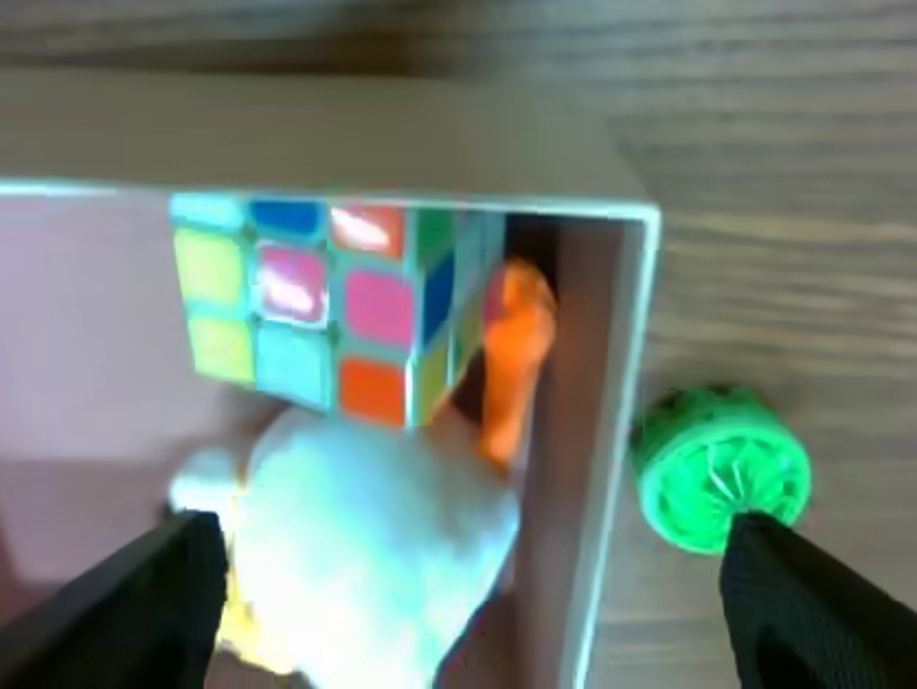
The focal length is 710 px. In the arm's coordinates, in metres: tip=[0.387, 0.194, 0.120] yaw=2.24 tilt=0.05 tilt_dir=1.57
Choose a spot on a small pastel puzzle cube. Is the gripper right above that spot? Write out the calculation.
Small pastel puzzle cube: pixel (332, 286)
Where the gripper would land: (451, 319)
Gap right in the image ≈ -0.025 m
Gap up in the image ≈ 0.009 m
Image right, in the arm's axes = (cos(yaw), sin(yaw)) = (cos(2.24), sin(2.24)) = (-0.620, 0.784)
Image up, in the arm's axes = (-sin(yaw), cos(yaw)) = (-0.784, -0.620)
Move = gap right × image right + gap up × image up = -0.025 × (-0.620, 0.784) + 0.009 × (-0.784, -0.620) = (0.008, -0.025) m
Target = tip + move = (0.387, 0.194) + (0.008, -0.025) = (0.395, 0.169) m
Length of the move = √(0.008² + (-0.025)²) = 0.026 m
Lined up (within 0.02 m)? 0.026 ≥ 0.02, so no
